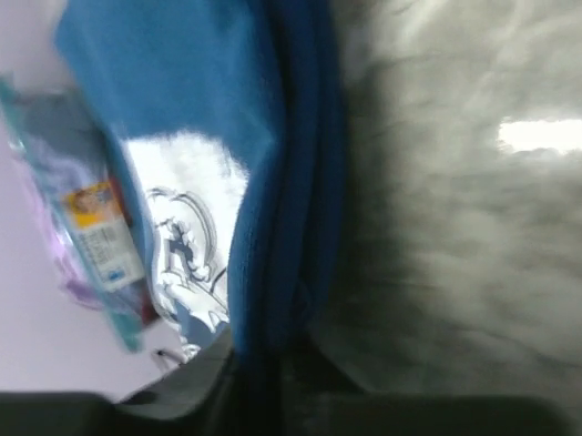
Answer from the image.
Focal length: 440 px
1. Quick check: the sticker @ 105,243 wider than 0.08m? Answer yes or no.
no
2. What is the distance between the camera and the sticker @ 105,243? Use m. Just the number.
0.494
3. How long is the sticker @ 105,243 physically? Use m. Just the number.
0.124
